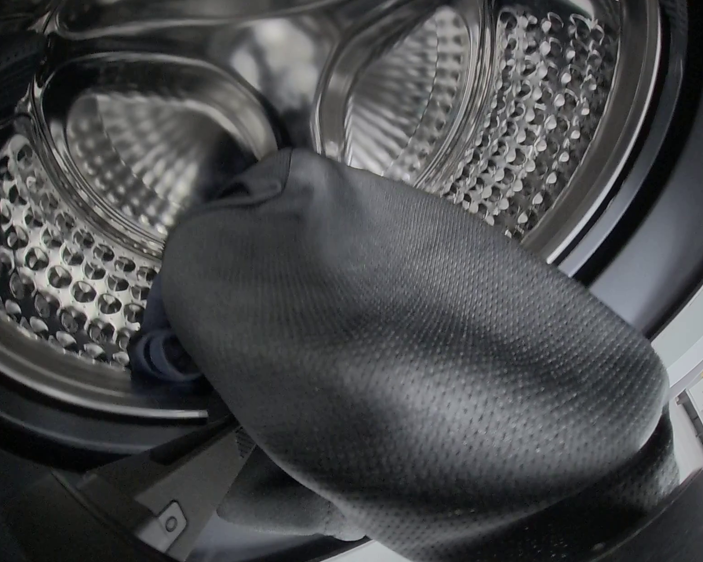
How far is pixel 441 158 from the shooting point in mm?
304

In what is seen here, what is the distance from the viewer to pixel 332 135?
0.718 ft

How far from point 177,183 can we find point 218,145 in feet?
0.205

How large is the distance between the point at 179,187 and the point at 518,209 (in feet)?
1.205

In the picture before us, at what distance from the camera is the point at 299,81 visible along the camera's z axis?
0.172 metres

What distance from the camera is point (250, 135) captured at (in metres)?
0.196

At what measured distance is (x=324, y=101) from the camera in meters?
0.189

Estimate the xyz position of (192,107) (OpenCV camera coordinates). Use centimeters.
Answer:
(-14.6, -15.6, 16.3)

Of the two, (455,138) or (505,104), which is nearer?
(505,104)

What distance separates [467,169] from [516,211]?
0.329 feet

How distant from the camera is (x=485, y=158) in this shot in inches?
9.96

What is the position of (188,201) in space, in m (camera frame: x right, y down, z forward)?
(-0.180, -0.087, 0.226)

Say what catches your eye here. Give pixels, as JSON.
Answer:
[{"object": "drum", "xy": [102, 149]}]

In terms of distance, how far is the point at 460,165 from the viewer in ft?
0.956

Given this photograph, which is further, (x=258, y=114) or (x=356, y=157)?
(x=356, y=157)

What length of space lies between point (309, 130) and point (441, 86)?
18.8cm

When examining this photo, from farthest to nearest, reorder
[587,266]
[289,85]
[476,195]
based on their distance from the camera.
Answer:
1. [476,195]
2. [289,85]
3. [587,266]

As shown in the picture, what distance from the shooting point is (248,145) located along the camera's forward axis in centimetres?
20.1
